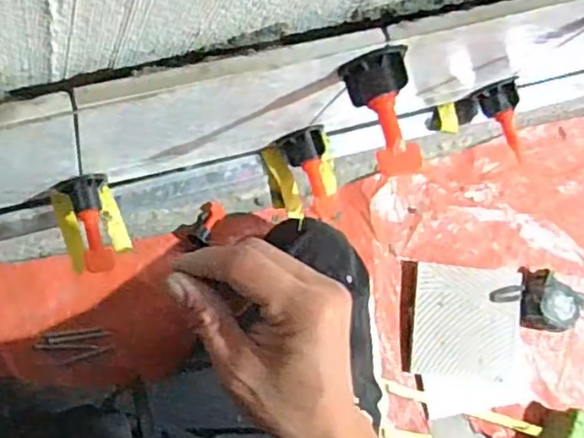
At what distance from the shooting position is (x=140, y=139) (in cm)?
34.1

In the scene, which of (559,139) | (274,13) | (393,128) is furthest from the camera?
(559,139)

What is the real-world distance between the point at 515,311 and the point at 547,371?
0.101 meters

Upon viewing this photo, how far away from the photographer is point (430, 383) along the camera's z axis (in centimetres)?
87.6

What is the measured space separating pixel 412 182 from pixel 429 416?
0.318m

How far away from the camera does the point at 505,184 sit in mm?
962

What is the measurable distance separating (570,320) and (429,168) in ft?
0.904

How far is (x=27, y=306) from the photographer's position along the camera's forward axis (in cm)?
74.4

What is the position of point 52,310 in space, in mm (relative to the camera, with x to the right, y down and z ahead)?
(-302, 115, 749)

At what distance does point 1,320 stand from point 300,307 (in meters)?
0.575

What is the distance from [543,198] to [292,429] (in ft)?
2.505

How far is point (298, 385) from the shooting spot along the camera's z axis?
1.000 ft

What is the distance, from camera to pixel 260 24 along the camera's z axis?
300 mm

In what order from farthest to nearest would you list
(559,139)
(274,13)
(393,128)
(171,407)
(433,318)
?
1. (559,139)
2. (433,318)
3. (171,407)
4. (393,128)
5. (274,13)

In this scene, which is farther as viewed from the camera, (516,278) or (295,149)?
(516,278)

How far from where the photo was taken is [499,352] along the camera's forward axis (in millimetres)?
917

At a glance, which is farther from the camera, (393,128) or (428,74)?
(428,74)

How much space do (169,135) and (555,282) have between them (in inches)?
28.60

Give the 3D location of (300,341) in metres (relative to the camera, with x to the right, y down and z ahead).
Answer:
(0.003, 0.058, 0.296)

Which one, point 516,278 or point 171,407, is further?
point 516,278

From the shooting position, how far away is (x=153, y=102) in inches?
11.09

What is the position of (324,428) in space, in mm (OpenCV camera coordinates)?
(15, 106, 317)

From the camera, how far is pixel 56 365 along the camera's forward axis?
73.4 centimetres
